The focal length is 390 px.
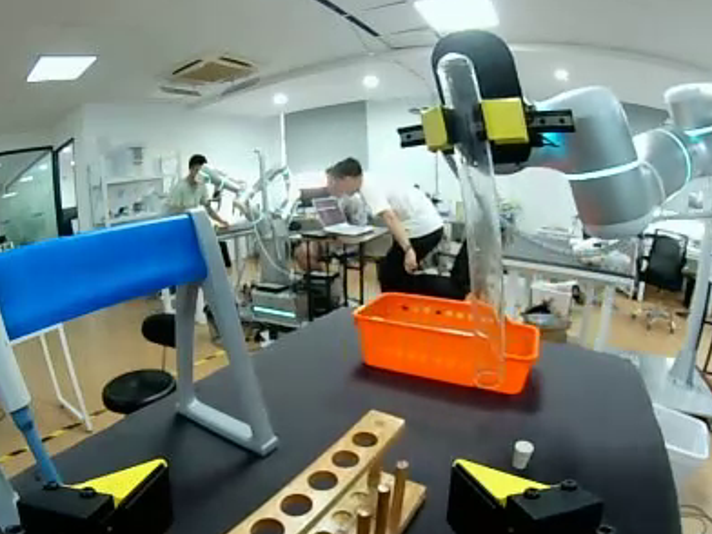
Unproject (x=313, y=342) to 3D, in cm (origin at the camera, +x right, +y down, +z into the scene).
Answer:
(-8.0, 14.2, 71.4)

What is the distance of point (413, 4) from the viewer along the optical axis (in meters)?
2.60

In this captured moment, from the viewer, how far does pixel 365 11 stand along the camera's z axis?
2764 millimetres

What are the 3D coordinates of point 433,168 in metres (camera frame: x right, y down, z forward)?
(1.127, -1.443, 5.394)

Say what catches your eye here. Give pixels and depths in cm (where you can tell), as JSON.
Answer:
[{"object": "orange bin", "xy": [445, 340], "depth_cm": 54.2}, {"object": "tube", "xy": [485, 233]}]

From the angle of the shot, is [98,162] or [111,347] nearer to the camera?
[111,347]

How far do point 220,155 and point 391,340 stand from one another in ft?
18.13

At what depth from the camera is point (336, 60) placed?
154.86 inches

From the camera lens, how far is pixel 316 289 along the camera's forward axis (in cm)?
307.8

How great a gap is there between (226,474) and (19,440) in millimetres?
1980

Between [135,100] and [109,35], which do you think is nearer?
[109,35]

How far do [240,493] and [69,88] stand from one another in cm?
464.5

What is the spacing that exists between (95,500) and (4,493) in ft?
0.79

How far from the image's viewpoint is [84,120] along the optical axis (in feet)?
11.92

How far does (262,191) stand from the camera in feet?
10.37

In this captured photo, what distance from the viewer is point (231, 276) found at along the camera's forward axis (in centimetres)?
473.0

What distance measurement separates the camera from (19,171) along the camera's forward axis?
12.621 ft

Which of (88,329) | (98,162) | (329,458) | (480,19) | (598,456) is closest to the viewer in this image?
(329,458)
